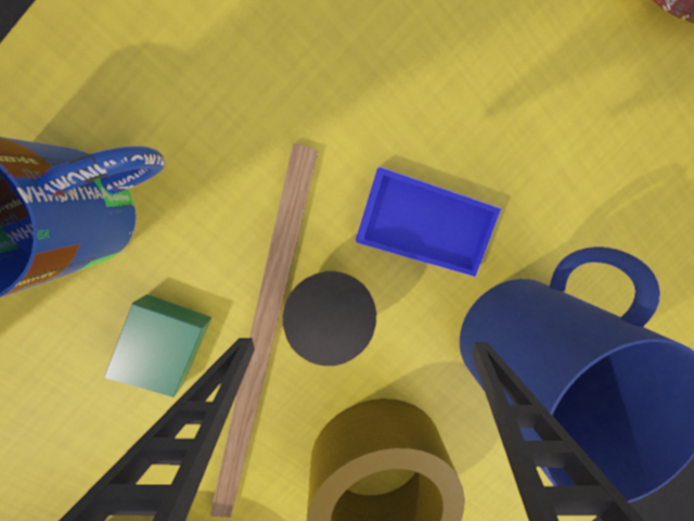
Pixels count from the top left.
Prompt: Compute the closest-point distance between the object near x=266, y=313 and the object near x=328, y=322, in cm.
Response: 1.1

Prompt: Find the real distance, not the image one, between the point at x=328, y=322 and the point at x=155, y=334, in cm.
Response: 11.3

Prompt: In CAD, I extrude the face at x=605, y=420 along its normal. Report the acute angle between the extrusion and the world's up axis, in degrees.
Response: 90

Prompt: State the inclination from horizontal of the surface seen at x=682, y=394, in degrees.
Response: 90

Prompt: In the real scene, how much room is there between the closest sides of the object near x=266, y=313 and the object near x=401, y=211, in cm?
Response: 3.7

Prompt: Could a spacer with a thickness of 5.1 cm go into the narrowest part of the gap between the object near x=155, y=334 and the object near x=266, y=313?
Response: No.

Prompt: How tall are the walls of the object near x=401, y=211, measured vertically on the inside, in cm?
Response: 0.8

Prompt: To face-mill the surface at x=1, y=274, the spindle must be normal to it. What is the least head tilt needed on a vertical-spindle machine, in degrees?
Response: 90

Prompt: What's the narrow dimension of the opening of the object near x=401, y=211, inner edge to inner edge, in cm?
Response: 4.2

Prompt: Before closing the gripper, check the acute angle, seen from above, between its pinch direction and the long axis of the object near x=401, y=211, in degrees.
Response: 16

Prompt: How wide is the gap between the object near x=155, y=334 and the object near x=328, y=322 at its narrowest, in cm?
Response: 5.1

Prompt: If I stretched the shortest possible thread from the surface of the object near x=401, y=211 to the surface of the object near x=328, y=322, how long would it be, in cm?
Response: 2.1

